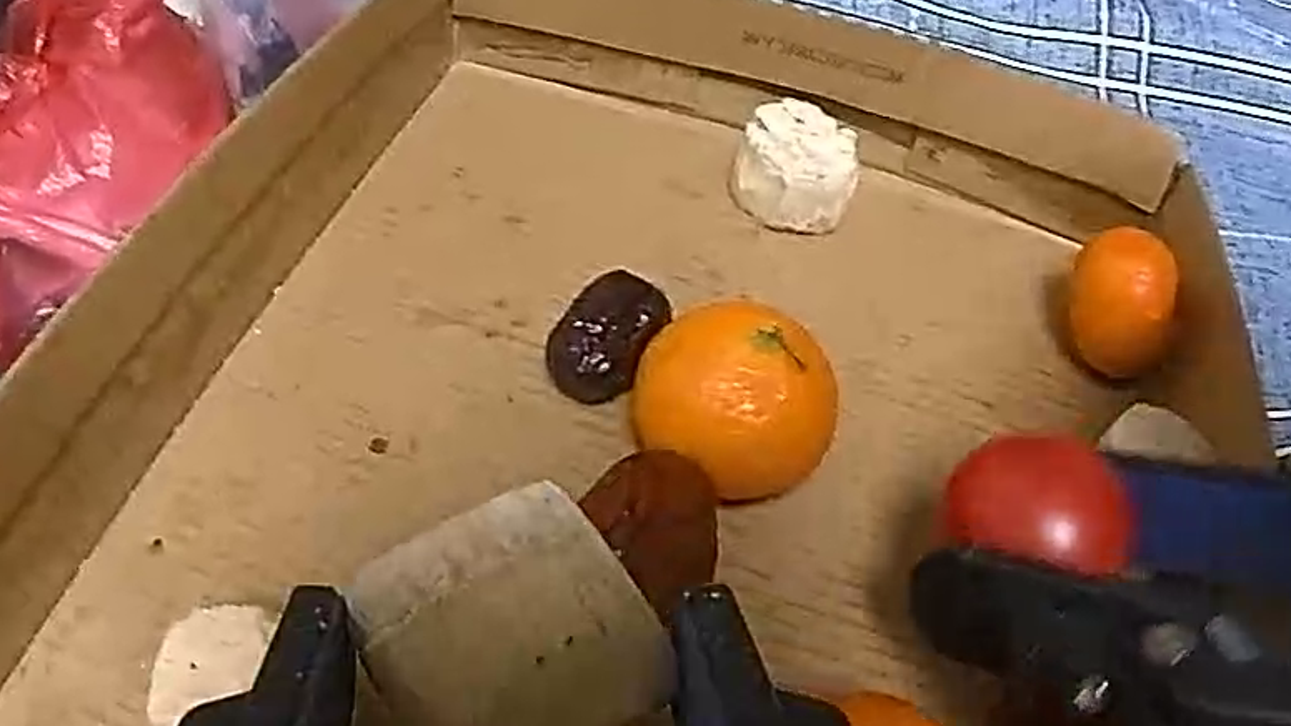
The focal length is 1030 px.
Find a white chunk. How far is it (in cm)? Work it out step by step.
Pixel: (793, 167)
Edges: (736, 150), (857, 186)
Size in the image = √((857 − 736)² + (186 − 150)²) = 126 px
True size ≈ 3.0 cm
Depth = focal length × true size / size in the image = 1030 × 3.0 / 126 = 24.5 cm
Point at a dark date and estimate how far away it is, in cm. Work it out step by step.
Pixel: (605, 337)
Edges: (568, 397), (639, 277)
Size in the image = √((639 − 568)² + (397 − 277)²) = 139 px
True size ≈ 2.6 cm
Depth = focal length × true size / size in the image = 1030 × 2.6 / 139 = 19.3 cm
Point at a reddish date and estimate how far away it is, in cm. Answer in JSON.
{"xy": [655, 517], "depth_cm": 15.2}
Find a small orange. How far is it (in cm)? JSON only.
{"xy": [1121, 300], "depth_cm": 19.4}
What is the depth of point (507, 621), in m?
0.109
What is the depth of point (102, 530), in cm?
17.1
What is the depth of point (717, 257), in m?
0.229
